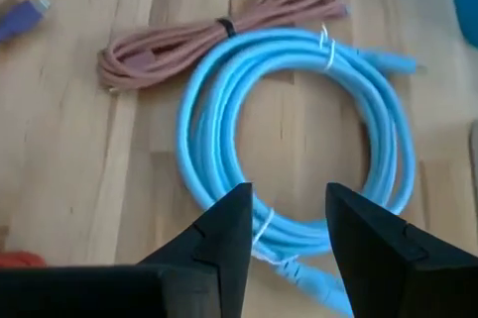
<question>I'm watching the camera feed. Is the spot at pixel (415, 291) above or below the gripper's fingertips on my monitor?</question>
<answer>below</answer>
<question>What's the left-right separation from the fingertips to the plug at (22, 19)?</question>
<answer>left by 5.0 inches</answer>
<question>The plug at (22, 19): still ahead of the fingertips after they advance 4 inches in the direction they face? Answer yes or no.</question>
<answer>no</answer>
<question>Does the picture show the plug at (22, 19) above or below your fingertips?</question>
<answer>above</answer>
